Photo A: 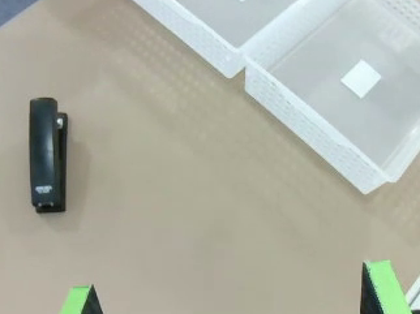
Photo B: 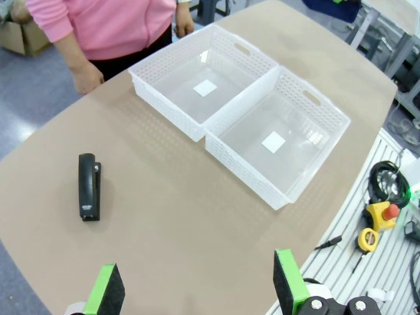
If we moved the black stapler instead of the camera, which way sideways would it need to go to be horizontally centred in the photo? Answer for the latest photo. right
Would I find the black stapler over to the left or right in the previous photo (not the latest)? left
